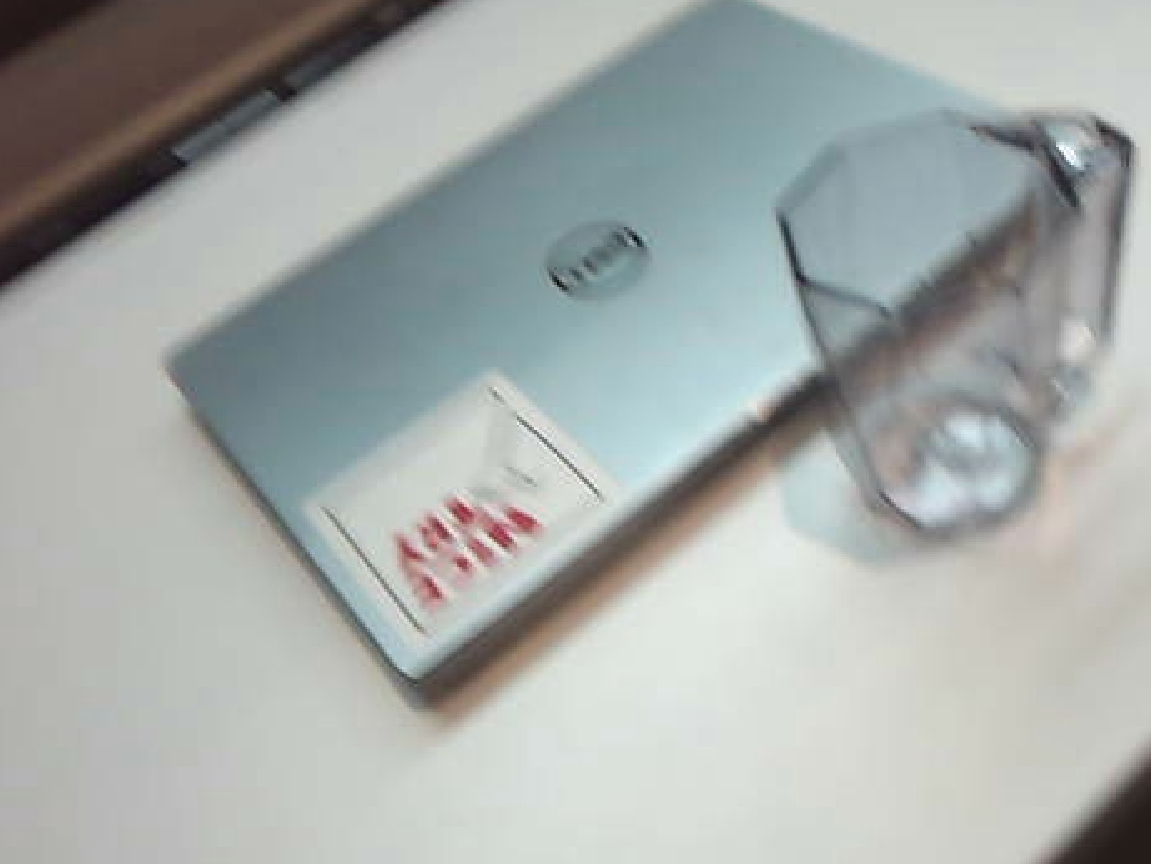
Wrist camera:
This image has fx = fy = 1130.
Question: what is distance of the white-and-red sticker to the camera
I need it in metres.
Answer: approx. 0.399 m

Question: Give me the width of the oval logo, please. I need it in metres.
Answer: approx. 0.042 m

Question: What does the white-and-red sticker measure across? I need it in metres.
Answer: approx. 0.085 m

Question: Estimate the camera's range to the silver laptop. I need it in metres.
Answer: approx. 0.431 m

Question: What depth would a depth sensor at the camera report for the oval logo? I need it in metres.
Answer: approx. 0.460 m

